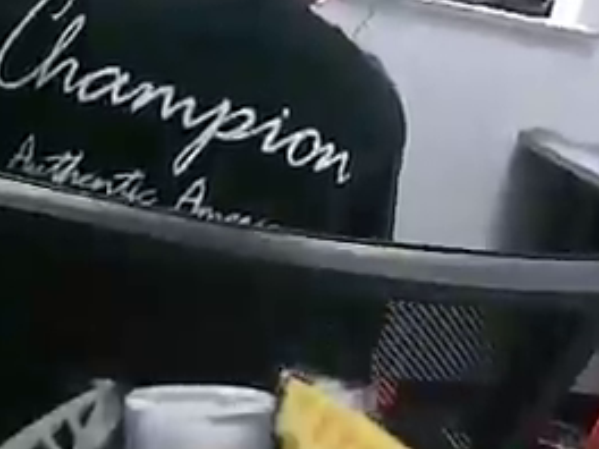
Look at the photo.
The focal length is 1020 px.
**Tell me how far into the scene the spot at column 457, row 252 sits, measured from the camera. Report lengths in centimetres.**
About 43.8 centimetres

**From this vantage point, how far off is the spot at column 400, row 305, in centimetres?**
About 44.7 centimetres

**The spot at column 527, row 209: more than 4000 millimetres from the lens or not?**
No

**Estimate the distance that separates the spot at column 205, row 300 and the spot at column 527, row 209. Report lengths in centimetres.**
About 152.8 centimetres

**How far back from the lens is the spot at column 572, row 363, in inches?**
About 20.7 inches

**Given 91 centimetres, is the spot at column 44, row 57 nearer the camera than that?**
Yes

